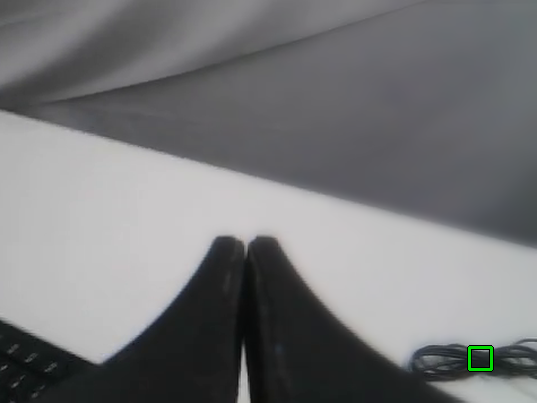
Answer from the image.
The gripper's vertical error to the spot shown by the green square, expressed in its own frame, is 0.246 m down.
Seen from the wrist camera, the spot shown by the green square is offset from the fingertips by 0.200 m to the right.
